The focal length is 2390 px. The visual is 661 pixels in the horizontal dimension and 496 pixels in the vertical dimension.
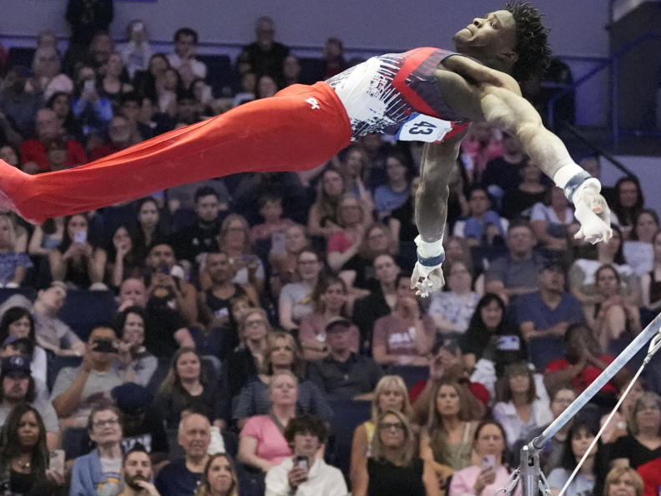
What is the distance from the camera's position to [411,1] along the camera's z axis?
23643mm

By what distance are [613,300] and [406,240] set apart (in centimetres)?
197

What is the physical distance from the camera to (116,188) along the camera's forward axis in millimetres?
8038

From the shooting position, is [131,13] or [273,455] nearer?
[273,455]

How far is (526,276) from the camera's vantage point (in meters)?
16.6

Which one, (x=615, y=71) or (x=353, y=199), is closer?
(x=353, y=199)

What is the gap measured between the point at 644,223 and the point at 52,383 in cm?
539

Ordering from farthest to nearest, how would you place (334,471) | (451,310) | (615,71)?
(615,71) > (451,310) > (334,471)

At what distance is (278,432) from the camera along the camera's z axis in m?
13.5

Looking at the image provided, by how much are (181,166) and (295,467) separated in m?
5.13

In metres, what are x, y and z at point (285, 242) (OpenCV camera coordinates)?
(-0.31, -0.04, 16.28)

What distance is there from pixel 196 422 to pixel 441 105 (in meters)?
5.06

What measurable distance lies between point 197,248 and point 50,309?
6.10 ft

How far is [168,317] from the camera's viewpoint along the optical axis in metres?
14.8

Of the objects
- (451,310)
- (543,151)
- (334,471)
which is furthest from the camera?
(451,310)

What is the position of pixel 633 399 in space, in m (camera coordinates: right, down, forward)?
(1.80, 0.90, 14.18)

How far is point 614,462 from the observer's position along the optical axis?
1331cm

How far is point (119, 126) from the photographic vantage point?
58.3ft

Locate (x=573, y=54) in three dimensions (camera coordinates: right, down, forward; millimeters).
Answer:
(2372, -1889, 23344)

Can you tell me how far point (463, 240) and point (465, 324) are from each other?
877 millimetres

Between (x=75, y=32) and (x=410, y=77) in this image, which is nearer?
(x=410, y=77)

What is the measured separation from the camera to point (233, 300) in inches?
595

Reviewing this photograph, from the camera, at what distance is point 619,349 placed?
15.5m
